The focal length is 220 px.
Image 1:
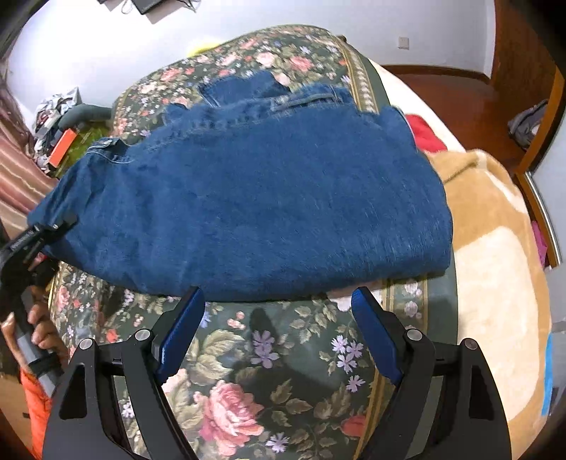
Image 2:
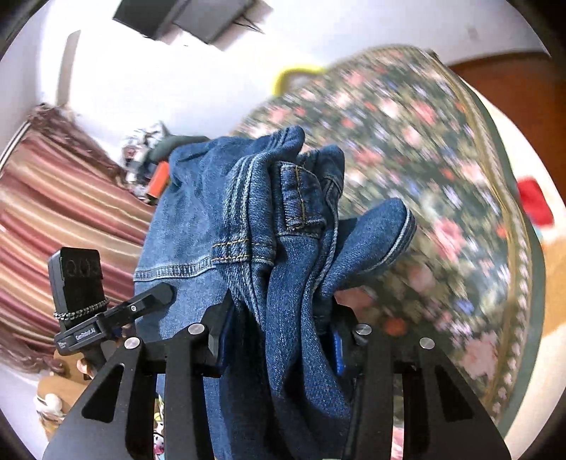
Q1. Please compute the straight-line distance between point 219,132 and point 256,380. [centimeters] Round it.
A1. 170 centimetres

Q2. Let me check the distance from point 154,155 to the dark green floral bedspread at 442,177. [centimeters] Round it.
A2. 161 centimetres

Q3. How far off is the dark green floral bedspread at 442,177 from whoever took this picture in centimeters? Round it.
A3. 22 centimetres

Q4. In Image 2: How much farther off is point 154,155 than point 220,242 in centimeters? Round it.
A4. 120 centimetres

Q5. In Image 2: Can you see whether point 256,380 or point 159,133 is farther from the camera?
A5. point 159,133

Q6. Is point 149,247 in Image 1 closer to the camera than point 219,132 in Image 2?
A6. yep

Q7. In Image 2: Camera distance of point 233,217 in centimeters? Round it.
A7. 10 centimetres

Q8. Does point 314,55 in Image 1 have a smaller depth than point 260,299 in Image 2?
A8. nope

